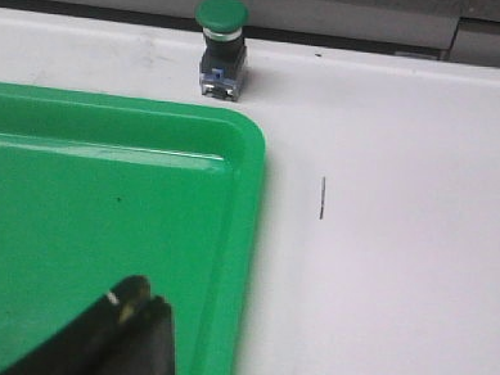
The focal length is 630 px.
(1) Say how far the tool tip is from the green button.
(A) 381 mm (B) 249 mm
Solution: (A) 381 mm
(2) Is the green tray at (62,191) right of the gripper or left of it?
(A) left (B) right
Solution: (A) left
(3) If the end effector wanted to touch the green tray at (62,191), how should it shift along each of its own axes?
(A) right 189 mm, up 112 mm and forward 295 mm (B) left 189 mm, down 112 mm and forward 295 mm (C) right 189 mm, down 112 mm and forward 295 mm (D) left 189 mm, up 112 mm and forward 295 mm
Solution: (B) left 189 mm, down 112 mm and forward 295 mm
